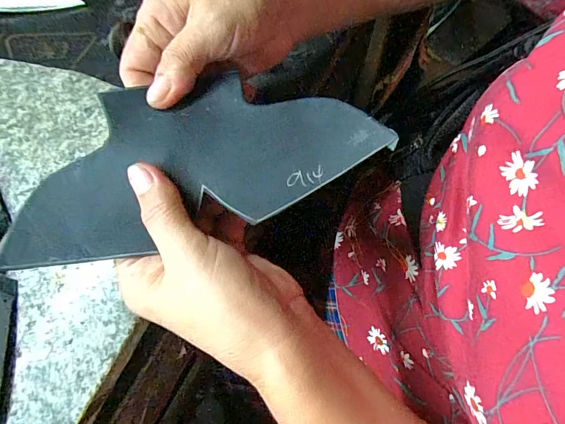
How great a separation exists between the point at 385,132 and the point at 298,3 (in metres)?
0.11

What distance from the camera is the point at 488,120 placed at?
205 millimetres

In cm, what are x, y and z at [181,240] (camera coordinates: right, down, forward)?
(-4.6, 1.3, 16.9)

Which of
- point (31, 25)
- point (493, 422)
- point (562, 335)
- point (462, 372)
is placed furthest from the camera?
point (31, 25)

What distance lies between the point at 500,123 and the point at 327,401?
17.4 cm

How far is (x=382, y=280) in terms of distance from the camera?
0.941ft

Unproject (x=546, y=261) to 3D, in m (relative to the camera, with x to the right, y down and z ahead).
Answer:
(0.126, 0.024, 0.167)

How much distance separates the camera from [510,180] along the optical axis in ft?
0.63

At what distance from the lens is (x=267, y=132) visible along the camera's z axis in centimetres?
20.0

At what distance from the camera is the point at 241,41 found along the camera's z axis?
0.21 meters

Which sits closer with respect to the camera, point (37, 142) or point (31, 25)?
point (37, 142)

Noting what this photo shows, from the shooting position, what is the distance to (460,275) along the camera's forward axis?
225 mm

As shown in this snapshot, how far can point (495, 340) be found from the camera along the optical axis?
0.571ft

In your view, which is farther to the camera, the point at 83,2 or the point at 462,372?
the point at 83,2

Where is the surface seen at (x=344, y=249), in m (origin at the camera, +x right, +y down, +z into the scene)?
(0.056, 0.034, 0.324)

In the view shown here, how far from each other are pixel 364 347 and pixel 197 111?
226 millimetres

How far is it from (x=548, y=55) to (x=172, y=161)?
0.665ft

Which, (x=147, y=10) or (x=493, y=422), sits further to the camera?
(x=147, y=10)

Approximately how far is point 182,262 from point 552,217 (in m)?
0.18

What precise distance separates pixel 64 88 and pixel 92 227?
158mm

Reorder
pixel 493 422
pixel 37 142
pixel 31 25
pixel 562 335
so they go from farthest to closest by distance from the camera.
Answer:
1. pixel 31 25
2. pixel 37 142
3. pixel 493 422
4. pixel 562 335

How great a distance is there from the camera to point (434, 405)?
0.26 meters

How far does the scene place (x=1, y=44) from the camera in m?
0.34
